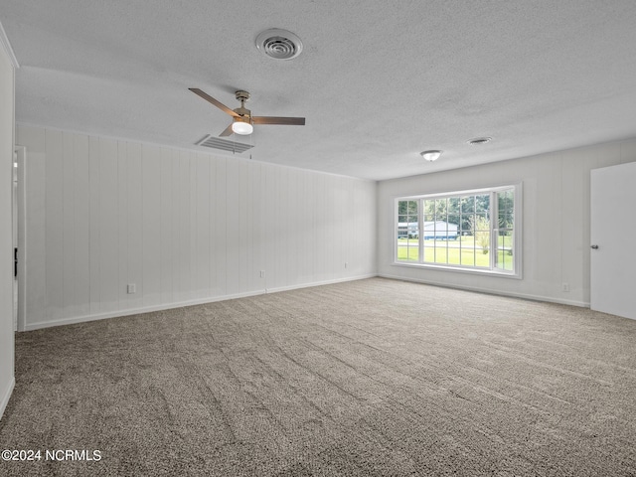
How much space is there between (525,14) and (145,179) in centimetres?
455

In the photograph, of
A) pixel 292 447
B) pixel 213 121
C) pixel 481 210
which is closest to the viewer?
pixel 292 447

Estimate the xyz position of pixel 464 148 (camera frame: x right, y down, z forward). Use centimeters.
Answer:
(220, -135, 466)

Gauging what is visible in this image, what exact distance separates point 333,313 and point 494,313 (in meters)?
2.22

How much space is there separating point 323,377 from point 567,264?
4.48 metres

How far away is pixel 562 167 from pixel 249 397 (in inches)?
214

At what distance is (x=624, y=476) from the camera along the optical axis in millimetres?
1462

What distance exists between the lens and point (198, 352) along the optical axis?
2961 millimetres

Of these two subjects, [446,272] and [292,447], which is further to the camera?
[446,272]

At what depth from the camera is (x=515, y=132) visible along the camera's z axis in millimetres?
3902

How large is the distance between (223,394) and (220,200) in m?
3.54

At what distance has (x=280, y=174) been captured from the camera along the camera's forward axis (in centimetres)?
591

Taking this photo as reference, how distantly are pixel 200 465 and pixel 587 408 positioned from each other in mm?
2362

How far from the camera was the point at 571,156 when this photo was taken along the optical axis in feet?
15.4

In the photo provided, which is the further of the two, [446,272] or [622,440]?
[446,272]

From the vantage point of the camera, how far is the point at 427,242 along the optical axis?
6.88 metres

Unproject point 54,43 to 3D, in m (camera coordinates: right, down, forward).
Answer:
(-1.77, -1.31, 2.08)

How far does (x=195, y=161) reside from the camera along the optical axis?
192 inches

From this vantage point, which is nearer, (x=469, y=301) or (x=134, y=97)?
(x=134, y=97)

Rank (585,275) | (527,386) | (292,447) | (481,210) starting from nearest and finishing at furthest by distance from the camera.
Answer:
(292,447)
(527,386)
(585,275)
(481,210)

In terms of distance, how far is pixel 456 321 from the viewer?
155 inches

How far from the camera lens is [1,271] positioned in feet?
6.47

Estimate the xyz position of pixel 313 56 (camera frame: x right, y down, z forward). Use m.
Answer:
(-0.03, -1.31, 2.23)
